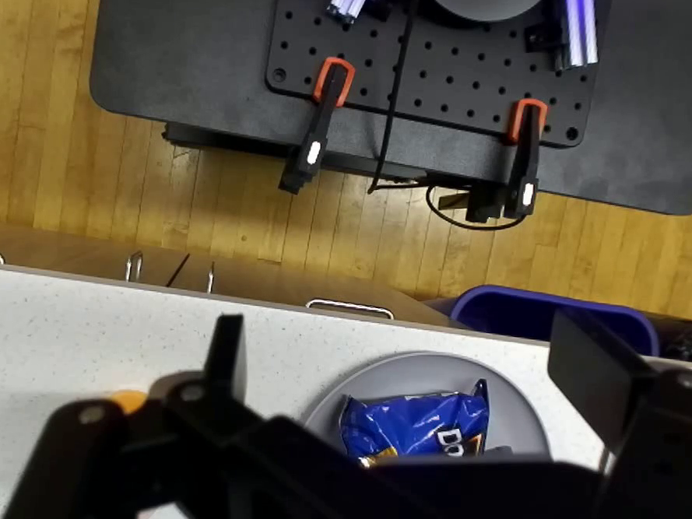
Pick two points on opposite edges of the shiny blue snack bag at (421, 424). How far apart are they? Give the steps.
Actual span ≈ 13.5 cm
Opposite edges: (341, 435), (488, 415)
Span in pixels = sqrt((488 - 341)^2 + (435 - 415)^2) = 148 px
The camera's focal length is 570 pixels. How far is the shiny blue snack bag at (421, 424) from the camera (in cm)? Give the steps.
Depth = focal length * actual span / span in pixels = 570 * 13.5 / 148 = 52.0 cm
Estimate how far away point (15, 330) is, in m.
0.498
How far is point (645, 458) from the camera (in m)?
0.084
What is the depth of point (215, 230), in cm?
137.3
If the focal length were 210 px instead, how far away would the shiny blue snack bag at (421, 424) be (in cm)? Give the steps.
Depth = focal length * actual span / span in pixels = 210 * 13.5 / 148 = 19.2 cm
